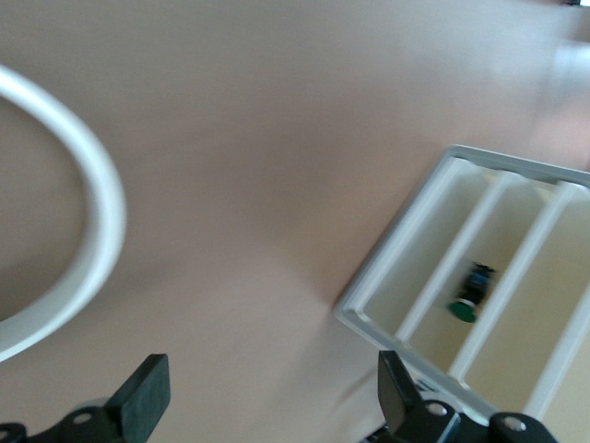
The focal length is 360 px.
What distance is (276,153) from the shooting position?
298 millimetres

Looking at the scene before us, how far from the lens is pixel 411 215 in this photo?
1.507 feet

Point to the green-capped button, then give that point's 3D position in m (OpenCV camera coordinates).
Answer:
(466, 296), at (0.226, 0.096, 0.477)

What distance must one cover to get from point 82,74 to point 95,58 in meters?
0.01

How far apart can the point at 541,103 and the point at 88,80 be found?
78.4 centimetres

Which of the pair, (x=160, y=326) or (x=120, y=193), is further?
(x=160, y=326)

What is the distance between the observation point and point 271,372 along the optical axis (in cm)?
41.6

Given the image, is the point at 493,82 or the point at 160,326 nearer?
the point at 160,326

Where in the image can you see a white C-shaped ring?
[97, 197]

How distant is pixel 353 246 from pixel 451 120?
0.22m

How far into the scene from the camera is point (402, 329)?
40.4 cm

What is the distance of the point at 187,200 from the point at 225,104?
73 mm

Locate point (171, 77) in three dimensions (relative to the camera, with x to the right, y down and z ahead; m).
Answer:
(-0.078, -0.091, 0.219)

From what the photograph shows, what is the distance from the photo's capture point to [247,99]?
261mm

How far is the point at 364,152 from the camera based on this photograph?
14.87 inches

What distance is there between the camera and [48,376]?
0.24 metres

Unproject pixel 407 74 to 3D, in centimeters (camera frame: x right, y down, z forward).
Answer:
(11.5, -16.0, 37.5)

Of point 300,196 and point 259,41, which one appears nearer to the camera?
point 259,41

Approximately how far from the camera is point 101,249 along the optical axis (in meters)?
0.21
